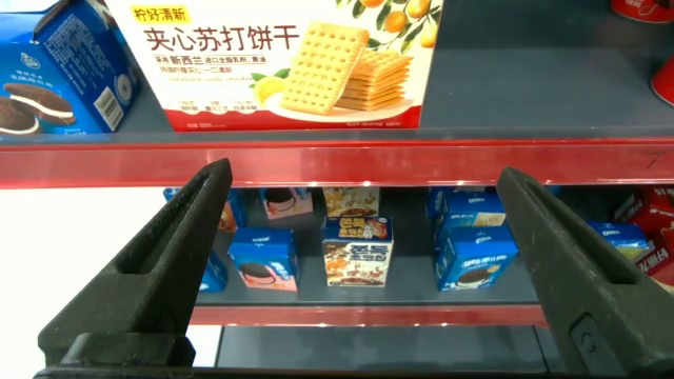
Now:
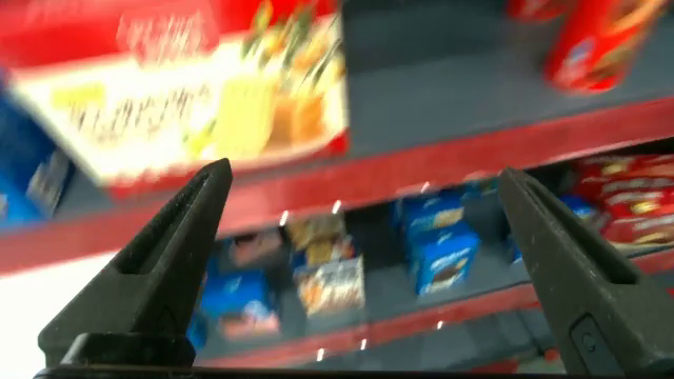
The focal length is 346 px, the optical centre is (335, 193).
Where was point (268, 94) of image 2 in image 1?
[351, 49]
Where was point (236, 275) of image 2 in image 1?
[264, 233]
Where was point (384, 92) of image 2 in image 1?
[464, 73]
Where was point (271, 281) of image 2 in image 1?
[297, 245]
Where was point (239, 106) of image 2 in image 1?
[317, 58]
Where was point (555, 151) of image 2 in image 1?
[642, 172]
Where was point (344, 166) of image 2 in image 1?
[409, 144]
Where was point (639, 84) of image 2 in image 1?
out of view
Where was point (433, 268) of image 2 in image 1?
[462, 268]
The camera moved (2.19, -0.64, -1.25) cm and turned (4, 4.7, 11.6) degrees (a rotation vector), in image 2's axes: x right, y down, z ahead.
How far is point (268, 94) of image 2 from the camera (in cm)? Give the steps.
Same point in image 1: (351, 49)
Lens distortion: small
With the camera's turn undone = (351, 49) rotated by (-4, -4.7, -11.6) degrees = (297, 79)
Disparity in x = 297 - 268 = 29 px
Pixels from centre = 297 - 335 = -38 px
Depth = (focal length × move right - pixels from centre × move ahead) / disparity = (346 × 2.19 - (-38) × (-1.25)) / 29 = (757.74 - 47.5) / 29 = 710.24 / 29 = 24.5 cm
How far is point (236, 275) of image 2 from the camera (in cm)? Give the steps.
Same point in image 1: (264, 233)
Lens distortion: small
With the camera's turn undone = (264, 233) rotated by (-4, -4.7, -11.6) degrees = (245, 275)
Disparity in x = 245 - 236 = 9 px, too small to triangulate
Estimated depth ≈ 56.6 cm
